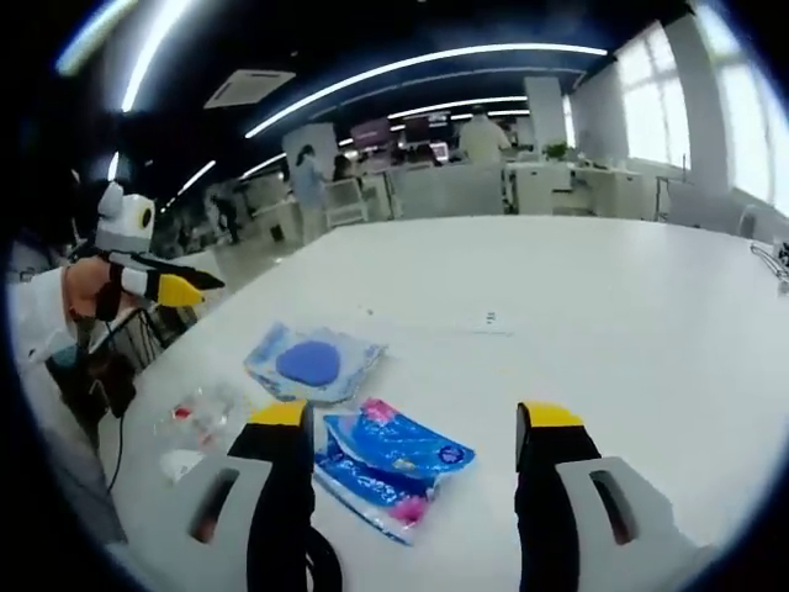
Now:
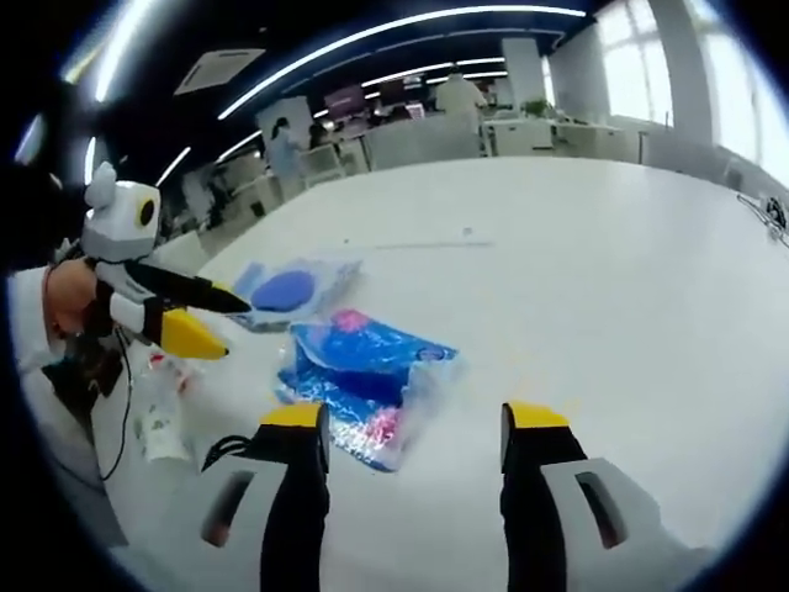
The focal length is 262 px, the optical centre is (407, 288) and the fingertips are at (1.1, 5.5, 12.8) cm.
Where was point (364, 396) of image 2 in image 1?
[390, 483]
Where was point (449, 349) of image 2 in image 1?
[468, 449]
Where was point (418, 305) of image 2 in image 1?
[441, 400]
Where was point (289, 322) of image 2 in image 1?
[318, 405]
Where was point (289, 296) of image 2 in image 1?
[315, 370]
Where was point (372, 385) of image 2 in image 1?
[399, 479]
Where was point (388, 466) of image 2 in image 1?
[410, 541]
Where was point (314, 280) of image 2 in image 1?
[341, 358]
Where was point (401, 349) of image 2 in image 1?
[425, 447]
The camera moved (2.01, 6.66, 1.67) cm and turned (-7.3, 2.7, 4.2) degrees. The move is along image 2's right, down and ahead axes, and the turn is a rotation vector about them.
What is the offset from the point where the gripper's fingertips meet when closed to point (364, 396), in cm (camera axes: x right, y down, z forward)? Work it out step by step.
Match in image 1: (390, 483)
Lens distortion: too large to triangulate
Depth by eye ≈ 17.5 cm
Right of the camera ≈ -3.1 cm
Down from the camera ≈ 7.8 cm
Offset = (right, down, depth) − fingertips = (-3.1, 7.8, 17.5) − (1.1, 5.5, 12.8) = (-4.2, 2.3, 4.7) cm
Between the fingers? no
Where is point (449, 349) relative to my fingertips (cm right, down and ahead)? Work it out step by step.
Match in image 1: (468, 449)
Lens distortion: too large to triangulate
Depth by eye ≈ 19.7 cm
Right of the camera = (x − centre x) × depth / focal length = (449 − 407) × 19.7 / 262 = 3.2 cm
Down from the camera = (y − centre y) × depth / focal length = (349 − 288) × 19.7 / 262 = 4.6 cm
Offset = (right, down, depth) − fingertips = (3.2, 4.6, 19.7) − (1.1, 5.5, 12.8) = (2.1, -0.9, 6.9) cm
Between the fingers? no
